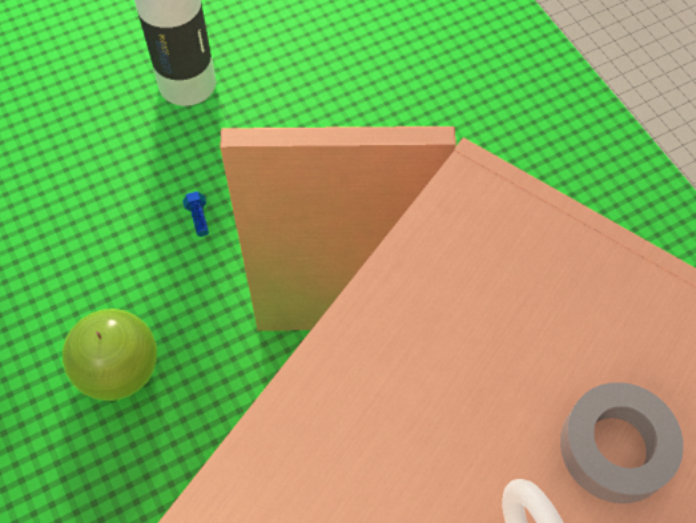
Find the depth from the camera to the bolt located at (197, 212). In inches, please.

33.6 in

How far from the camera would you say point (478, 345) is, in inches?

19.5 in

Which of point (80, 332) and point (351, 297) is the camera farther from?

point (80, 332)

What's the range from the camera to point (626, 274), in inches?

20.4 in

